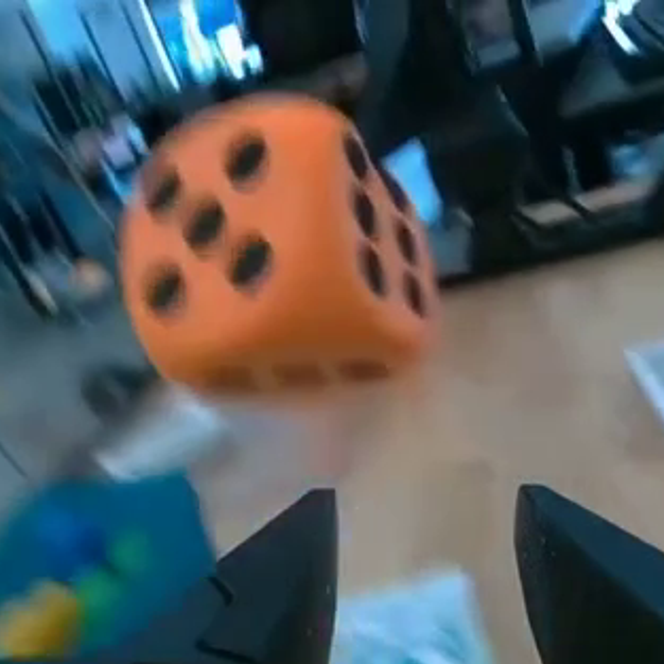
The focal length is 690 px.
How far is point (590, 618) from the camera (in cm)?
7.8
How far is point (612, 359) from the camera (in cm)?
47.8
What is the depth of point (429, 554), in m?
0.372
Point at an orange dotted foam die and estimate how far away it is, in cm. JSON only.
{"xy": [278, 283], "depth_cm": 19.0}
